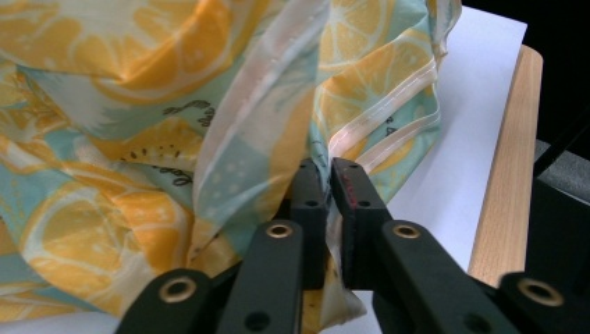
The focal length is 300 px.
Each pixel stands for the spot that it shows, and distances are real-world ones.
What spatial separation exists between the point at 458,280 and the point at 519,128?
0.206m

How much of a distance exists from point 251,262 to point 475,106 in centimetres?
22.0

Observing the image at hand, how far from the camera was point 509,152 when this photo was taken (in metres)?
0.193

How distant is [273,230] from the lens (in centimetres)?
7.3

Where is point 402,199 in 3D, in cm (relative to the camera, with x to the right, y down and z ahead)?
(5.7, 1.7, 16.0)

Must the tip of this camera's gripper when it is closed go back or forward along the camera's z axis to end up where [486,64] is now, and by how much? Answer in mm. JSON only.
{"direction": "forward", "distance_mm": 148}

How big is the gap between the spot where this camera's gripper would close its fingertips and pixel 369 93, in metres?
0.065

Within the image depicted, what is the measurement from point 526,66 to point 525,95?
5.3 cm

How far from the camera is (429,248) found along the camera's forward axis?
0.065 metres

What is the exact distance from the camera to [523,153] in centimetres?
19.4

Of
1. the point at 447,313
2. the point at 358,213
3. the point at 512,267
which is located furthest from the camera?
the point at 512,267

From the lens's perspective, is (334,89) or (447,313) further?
(334,89)

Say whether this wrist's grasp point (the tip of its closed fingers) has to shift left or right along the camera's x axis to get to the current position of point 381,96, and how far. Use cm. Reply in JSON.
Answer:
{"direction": "right", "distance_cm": 3.4}

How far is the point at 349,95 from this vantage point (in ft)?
0.492

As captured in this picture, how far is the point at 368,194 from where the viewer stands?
0.085m

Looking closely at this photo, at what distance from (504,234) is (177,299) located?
0.161 m

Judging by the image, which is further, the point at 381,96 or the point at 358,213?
the point at 381,96

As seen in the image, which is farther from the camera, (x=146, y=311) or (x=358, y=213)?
(x=358, y=213)

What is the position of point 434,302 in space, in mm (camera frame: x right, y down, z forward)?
(23, 23, 50)

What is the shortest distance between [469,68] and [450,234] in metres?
0.174

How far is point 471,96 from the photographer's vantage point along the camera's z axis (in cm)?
22.7

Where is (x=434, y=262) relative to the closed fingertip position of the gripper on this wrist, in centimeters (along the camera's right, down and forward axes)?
(1.8, 1.1, -5.4)

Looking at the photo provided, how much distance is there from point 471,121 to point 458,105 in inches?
0.73

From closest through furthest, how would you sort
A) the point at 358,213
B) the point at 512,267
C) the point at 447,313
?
the point at 447,313 → the point at 358,213 → the point at 512,267

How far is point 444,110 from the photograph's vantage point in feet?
0.699

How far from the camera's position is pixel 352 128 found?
0.475 feet

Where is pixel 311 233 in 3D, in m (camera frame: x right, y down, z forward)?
(0.004, 0.017, 0.078)
